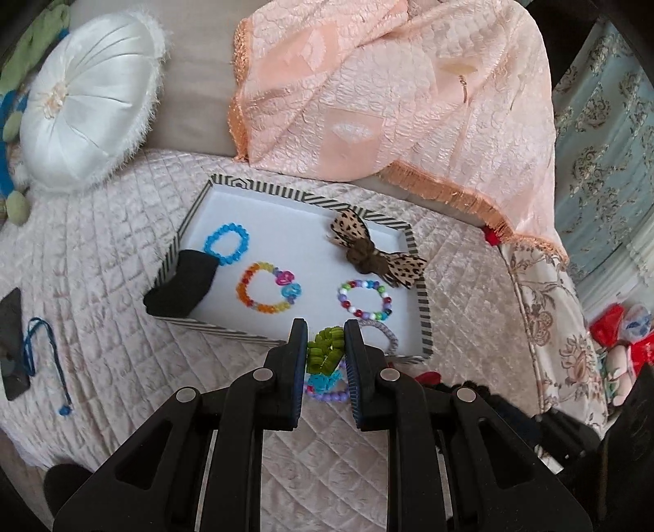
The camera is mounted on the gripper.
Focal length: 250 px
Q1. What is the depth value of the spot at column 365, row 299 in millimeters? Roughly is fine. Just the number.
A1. 330

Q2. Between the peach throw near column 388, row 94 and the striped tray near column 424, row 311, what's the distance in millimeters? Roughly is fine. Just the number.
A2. 358

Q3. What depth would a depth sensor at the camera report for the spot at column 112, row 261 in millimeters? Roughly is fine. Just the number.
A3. 251

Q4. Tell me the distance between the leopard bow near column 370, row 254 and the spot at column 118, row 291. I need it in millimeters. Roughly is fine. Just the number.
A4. 333

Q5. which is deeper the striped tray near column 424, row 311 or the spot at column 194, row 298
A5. striped tray near column 424, row 311

